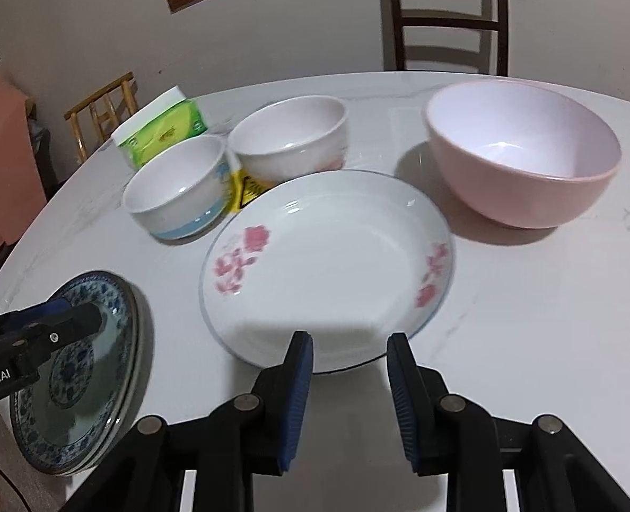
For my depth test, please say which of the tissue pack and the surface at (135, 197) is the farther object. Answer: the tissue pack
Range to the surface at (253, 97) (metres)? Answer: 0.537 m
Where in the image can you see the white floral plate? Answer: (327, 264)
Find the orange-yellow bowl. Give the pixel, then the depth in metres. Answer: orange-yellow bowl not visible
Camera-to-white marble desk at (593, 312) range (metres)? Answer: 0.156 m
